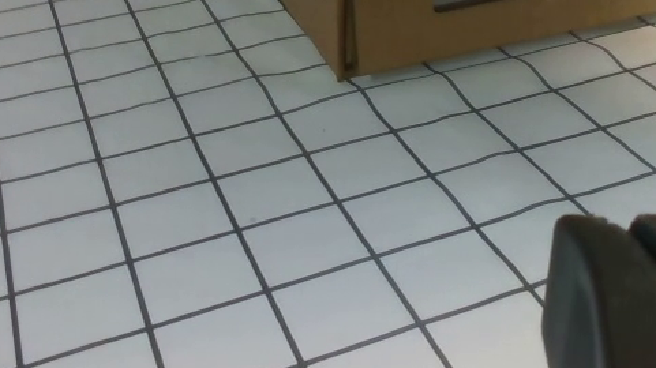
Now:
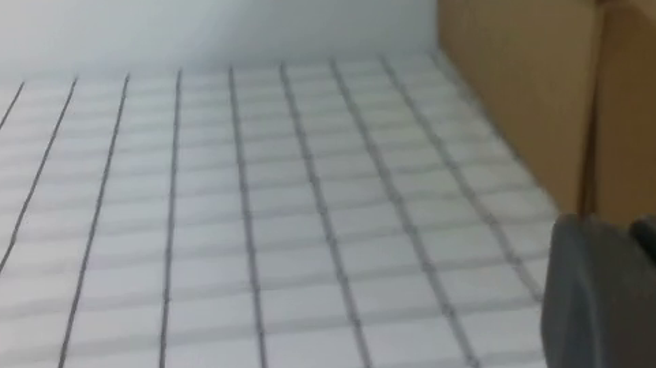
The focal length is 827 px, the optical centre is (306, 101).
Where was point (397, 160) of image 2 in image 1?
[159, 21]
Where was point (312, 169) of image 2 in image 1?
[65, 41]
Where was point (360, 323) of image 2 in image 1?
[115, 203]
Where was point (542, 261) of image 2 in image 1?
[308, 110]
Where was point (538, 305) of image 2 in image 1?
[303, 157]
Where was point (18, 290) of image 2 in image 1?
out of view
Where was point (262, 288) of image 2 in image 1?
[4, 180]
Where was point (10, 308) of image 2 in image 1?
out of view
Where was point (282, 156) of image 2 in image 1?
[30, 29]
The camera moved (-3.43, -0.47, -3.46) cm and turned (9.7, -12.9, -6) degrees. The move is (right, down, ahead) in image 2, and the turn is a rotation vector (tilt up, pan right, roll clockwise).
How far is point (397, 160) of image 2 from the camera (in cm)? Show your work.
Same point in image 1: (159, 21)
Lens distortion: small
With the camera's turn undone = (159, 21) rotated by (-9.7, 12.9, 6) degrees = (349, 157)
Disparity in x = 349 - 397 = -48 px
Pixels from centre = 349 - 306 = 43 px
Depth = (focal length · move right - pixels from centre · move ahead) / disparity = (827 · (-3.43) - 43 · (-3.46)) / (-48) = (-2836.61 - (-148.78)) / (-48) = -2687.83 / (-48) = 56.0 cm
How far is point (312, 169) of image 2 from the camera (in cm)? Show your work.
Same point in image 1: (65, 41)
Lens distortion: small
With the camera's turn undone = (65, 41) rotated by (-9.7, 12.9, 6) degrees = (258, 167)
Disparity in x = 258 - 312 = -54 px
Pixels from centre = 258 - 306 = -48 px
Depth = (focal length · move right - pixels from centre · move ahead) / disparity = (827 · (-3.43) - (-48) · (-3.46)) / (-54) = (-2836.61 - 166.08) / (-54) = -3002.69 / (-54) = 55.6 cm
